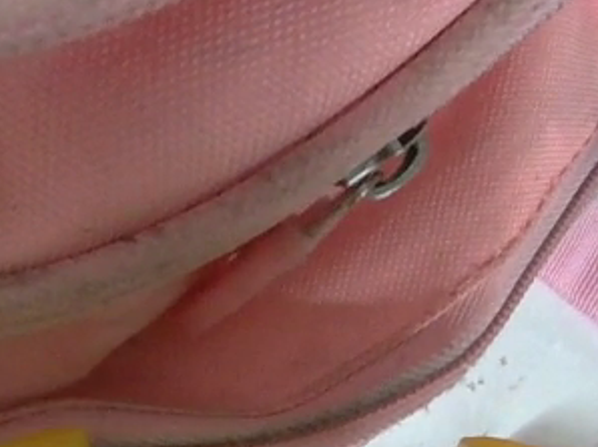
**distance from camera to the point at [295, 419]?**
10.3 cm.

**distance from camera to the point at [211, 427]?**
10.0 cm.

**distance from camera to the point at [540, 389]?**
20.1 cm.

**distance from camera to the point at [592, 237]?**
20.1 cm.

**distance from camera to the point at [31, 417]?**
9.2 cm.

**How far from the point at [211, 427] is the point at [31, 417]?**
2.3 cm.

